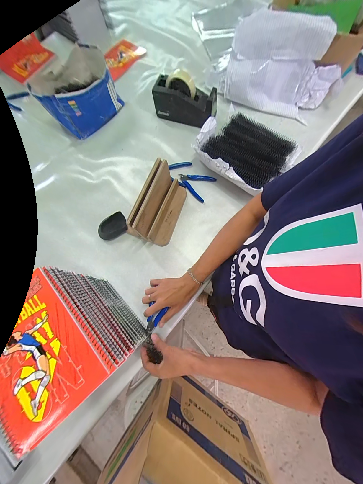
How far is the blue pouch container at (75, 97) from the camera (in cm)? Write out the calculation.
Edge pixels: (41, 105), (104, 57)
Physical size across the view ≈ 27.1 cm
Apparent size = sqrt((104 - 41)^2 + (105 - 57)^2) = 79 px
Focal length ≈ 170 px
Depth = focal length * physical size / apparent size = 170 * 27.1 / 79 = 58.3 cm
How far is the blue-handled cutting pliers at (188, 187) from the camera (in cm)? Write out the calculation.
Edge pixels: (179, 180), (216, 180)
Physical size across the view ≈ 11.9 cm
Apparent size = 216 - 179 = 37 px
Depth = focal length * physical size / apparent size = 170 * 11.9 / 37 = 54.7 cm
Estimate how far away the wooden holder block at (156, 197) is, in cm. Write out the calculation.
Edge pixels: (167, 161), (136, 237)
Physical size across the view ≈ 23.0 cm
Apparent size = sqrt((167 - 136)^2 + (237 - 161)^2) = 82 px
Depth = focal length * physical size / apparent size = 170 * 23.0 / 82 = 47.7 cm
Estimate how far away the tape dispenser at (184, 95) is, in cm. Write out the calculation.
Edge pixels: (153, 98), (217, 98)
Physical size across the view ≈ 21.0 cm
Apparent size = 217 - 153 = 64 px
Depth = focal length * physical size / apparent size = 170 * 21.0 / 64 = 55.8 cm
